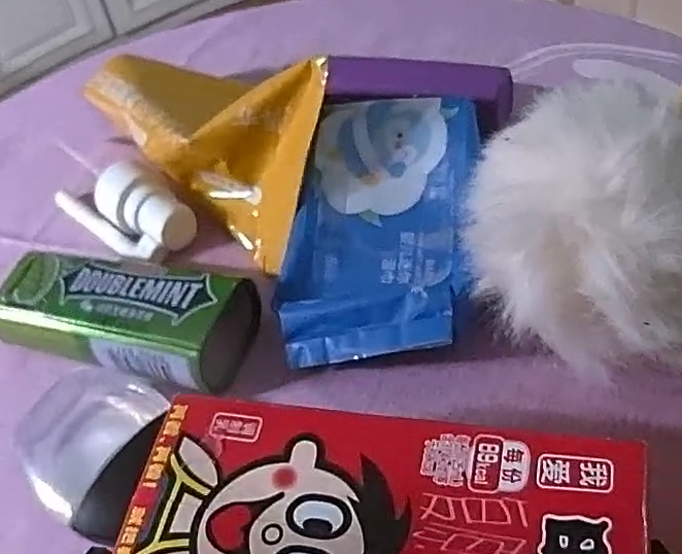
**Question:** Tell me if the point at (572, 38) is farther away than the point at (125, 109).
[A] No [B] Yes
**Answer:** [B] Yes

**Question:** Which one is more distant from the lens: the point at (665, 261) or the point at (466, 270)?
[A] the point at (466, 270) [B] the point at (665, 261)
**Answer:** [A] the point at (466, 270)

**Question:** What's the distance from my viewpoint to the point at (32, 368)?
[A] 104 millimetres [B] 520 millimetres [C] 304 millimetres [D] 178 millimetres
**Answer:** [D] 178 millimetres

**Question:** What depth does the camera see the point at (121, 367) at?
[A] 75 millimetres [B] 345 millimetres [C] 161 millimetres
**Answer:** [C] 161 millimetres

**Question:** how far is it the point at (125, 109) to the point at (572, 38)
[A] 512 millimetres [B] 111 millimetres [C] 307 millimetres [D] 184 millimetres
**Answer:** [D] 184 millimetres

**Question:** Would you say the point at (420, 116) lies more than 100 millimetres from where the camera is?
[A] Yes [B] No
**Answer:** [A] Yes

